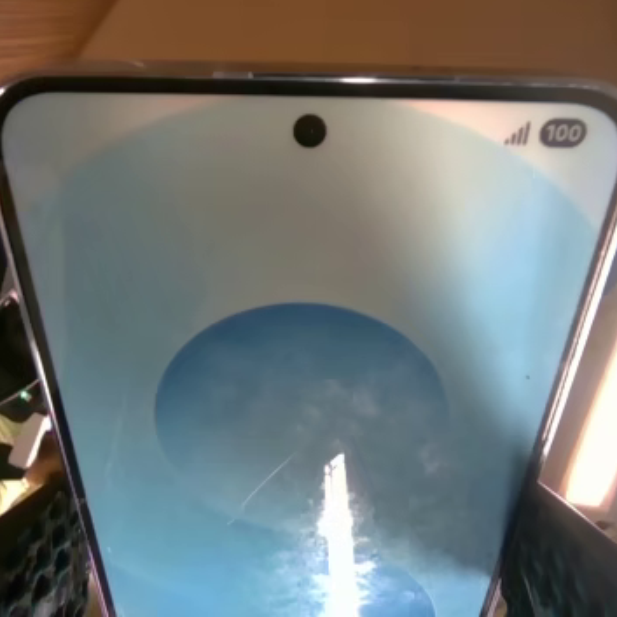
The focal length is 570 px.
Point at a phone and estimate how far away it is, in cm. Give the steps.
Pixel: (310, 247)
Opposite edges: (34, 343), (579, 343)
Span in the image = 579 - 34 = 545 px
Real span ~ 7.0 cm
Distance = focal length * real span / span in the image = 570 * 7.0 / 545 = 7.3 cm
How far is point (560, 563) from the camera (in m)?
0.070
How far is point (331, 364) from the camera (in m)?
0.074
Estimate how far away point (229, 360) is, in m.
0.074
